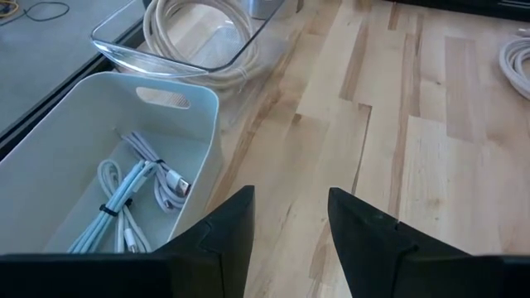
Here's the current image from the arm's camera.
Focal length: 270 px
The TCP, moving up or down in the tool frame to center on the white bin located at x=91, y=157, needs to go 4 cm down.
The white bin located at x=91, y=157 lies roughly 24 cm from the fingertips.
